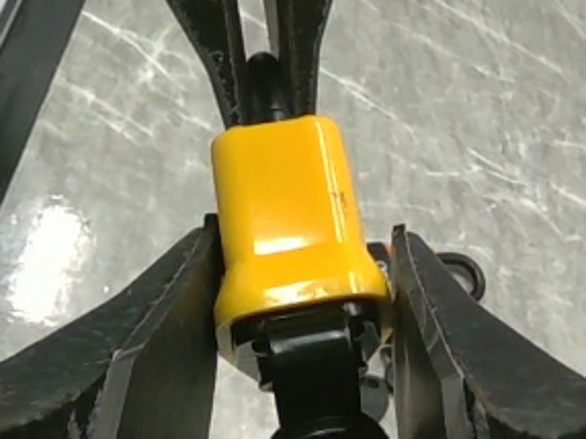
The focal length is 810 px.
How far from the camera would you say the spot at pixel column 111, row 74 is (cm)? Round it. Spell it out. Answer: forty-eight centimetres
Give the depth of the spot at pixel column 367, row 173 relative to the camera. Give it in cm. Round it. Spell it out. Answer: forty-seven centimetres
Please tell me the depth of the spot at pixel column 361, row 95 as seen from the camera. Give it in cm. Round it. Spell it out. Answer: fifty centimetres
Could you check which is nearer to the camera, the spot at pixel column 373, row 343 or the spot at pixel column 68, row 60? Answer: the spot at pixel column 373, row 343
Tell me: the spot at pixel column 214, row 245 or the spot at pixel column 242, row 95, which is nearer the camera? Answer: the spot at pixel column 214, row 245
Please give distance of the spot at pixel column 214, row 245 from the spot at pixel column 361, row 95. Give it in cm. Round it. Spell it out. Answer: thirty-seven centimetres
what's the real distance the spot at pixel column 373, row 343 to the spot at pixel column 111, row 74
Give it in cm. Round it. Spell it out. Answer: thirty-eight centimetres
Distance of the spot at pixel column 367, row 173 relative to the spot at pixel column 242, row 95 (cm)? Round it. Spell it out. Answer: twenty-nine centimetres
